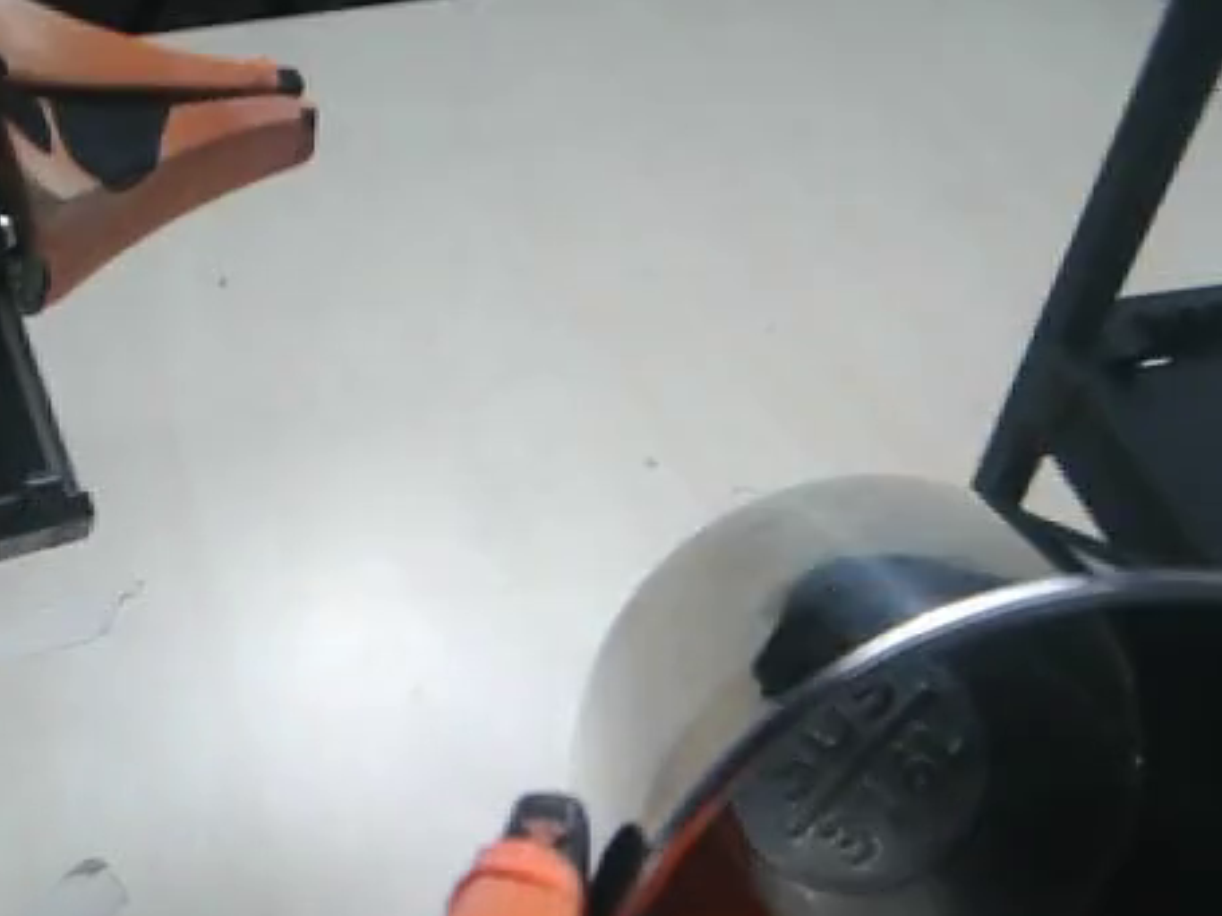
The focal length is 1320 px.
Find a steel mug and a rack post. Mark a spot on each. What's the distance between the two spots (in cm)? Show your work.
Steel mug: at (946, 753), depth ≈ 15.2 cm
Rack post: at (1132, 243), depth ≈ 27.0 cm
Offset in the image plane ≈ 10.7 cm
Depth offset = 27.0 - 15.2 = 11.8 cm
Total distance = √(offset in the image plane² + depth offset²) = √(10.7² + 11.8²) = 15.9 cm
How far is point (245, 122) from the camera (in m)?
0.293
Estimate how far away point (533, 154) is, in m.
0.639
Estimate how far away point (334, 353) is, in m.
0.541
